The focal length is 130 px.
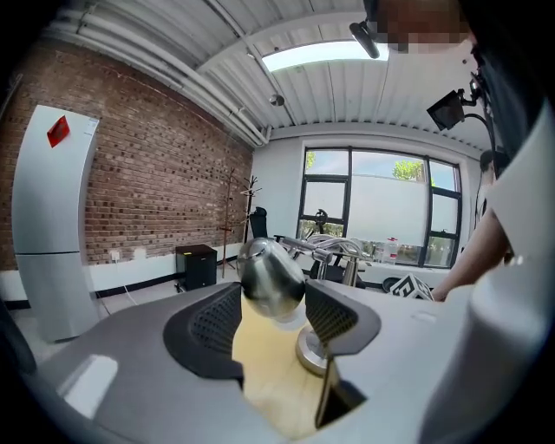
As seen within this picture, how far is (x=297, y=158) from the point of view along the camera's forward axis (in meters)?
2.496

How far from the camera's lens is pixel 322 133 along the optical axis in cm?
220.7

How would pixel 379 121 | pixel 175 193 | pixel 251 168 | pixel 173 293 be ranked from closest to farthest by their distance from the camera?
pixel 173 293, pixel 175 193, pixel 379 121, pixel 251 168

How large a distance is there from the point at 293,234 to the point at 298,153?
1636 millimetres

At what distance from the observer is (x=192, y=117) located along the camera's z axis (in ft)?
4.700

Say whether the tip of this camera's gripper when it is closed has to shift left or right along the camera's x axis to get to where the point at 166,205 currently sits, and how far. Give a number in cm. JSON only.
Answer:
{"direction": "left", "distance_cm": 134.2}

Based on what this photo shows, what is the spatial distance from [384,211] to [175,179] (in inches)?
135.06

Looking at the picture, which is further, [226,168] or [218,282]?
[226,168]

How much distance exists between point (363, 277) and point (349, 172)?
6.554 feet

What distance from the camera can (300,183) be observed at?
2.501 m

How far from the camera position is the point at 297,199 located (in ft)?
8.222

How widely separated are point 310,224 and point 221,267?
190.0cm

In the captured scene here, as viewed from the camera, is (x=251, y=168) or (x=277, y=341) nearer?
(x=277, y=341)

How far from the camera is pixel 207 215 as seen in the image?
1992 mm

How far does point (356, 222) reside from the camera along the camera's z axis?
2.245 metres

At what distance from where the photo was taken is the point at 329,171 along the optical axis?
2.479 m

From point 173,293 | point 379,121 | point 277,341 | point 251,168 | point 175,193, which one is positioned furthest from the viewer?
point 251,168

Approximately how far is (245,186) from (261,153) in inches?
33.79

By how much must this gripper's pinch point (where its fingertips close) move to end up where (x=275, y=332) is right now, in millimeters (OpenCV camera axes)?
(-2, 235, 162)

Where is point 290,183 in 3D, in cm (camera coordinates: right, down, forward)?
(35.8, -71.9, 255.4)

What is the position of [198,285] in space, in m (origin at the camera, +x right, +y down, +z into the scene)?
(-0.914, 0.815, 1.376)

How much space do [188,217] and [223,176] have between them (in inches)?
37.14

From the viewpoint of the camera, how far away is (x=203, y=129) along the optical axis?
5.390 feet

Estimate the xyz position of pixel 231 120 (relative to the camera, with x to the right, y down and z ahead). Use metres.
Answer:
(-0.712, -1.678, 1.871)

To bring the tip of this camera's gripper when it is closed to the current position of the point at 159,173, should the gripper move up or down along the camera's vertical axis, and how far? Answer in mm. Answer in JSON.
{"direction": "up", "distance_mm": 606}

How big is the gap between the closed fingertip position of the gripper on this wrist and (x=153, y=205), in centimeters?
181.4

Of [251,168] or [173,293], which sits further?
[251,168]
